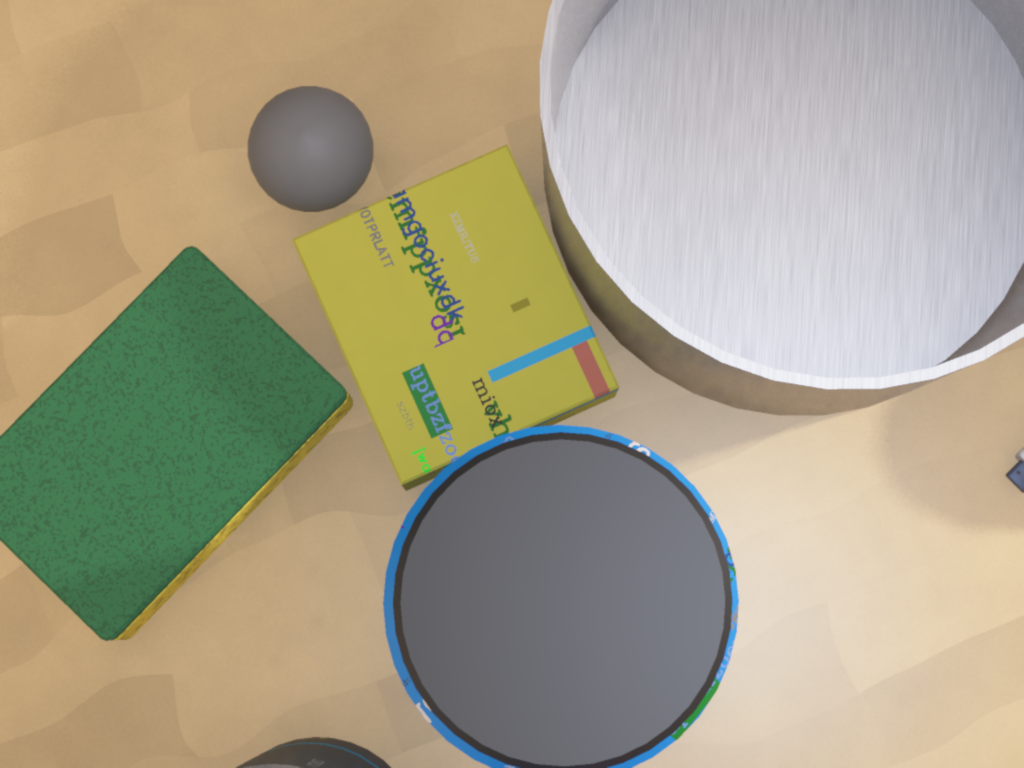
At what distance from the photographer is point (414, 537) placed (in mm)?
466

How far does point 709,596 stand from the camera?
1.524ft

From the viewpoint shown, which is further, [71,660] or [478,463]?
[71,660]

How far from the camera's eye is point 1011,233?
625 mm

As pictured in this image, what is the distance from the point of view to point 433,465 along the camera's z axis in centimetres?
59.1

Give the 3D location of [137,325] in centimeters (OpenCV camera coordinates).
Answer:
(-11.5, -1.8, 59.6)

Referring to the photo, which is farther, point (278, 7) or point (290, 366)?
point (278, 7)

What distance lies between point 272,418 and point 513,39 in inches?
5.95

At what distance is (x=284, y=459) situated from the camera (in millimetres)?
591

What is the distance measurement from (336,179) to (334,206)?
0.047 ft

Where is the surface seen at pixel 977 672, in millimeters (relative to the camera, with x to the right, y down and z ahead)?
(147, 91, 612)

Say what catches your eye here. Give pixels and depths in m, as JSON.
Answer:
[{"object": "ball", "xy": [310, 149], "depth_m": 0.592}, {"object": "jar", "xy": [561, 601], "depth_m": 0.464}]

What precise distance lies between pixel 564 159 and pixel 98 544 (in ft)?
0.63

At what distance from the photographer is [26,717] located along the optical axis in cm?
61.1

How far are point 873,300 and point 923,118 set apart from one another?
0.205 feet

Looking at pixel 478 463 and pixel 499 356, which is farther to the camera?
pixel 499 356

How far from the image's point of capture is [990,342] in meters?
0.53

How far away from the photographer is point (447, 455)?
1.940 feet
